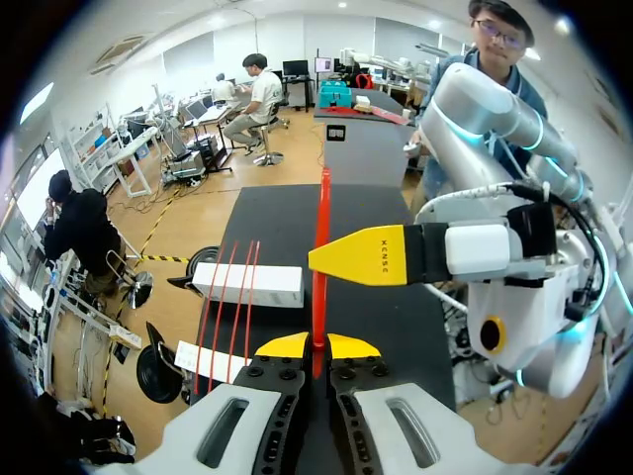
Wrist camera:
A string stretched from the spot at pixel (247, 171) to the spot at pixel (300, 80) would measure 8 ft.
The camera's distance to the spot at pixel (175, 177) comes out to 7 ft.
In the real scene, the spot at pixel (263, 114) and the spot at pixel (336, 82) are separated by 3 ft, point to point.
The spot at pixel (251, 151) and the spot at pixel (492, 329) sit about 9 ft from each other.
From the lens, the spot at pixel (247, 171) is about 8 ft away.
